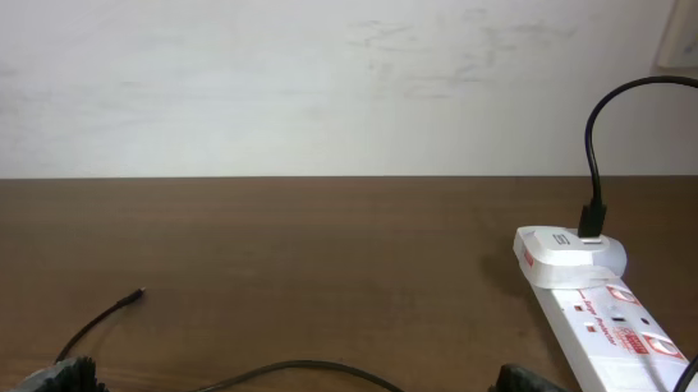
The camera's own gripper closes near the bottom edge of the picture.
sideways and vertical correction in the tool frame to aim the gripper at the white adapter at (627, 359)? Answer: right by 21.5 centimetres, down by 11.9 centimetres
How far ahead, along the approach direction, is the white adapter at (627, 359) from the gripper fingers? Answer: about 13.9 centimetres
